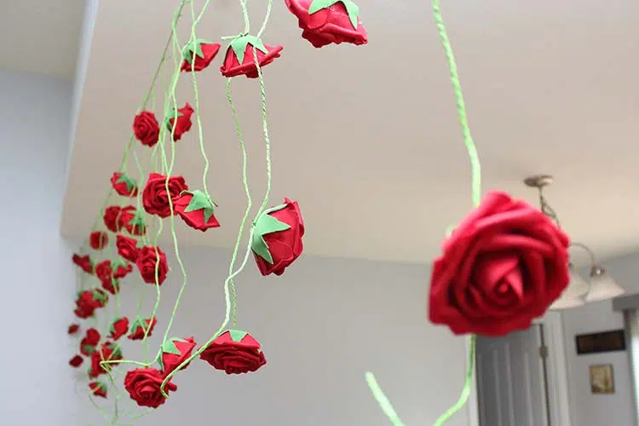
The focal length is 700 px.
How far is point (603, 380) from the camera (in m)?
4.359
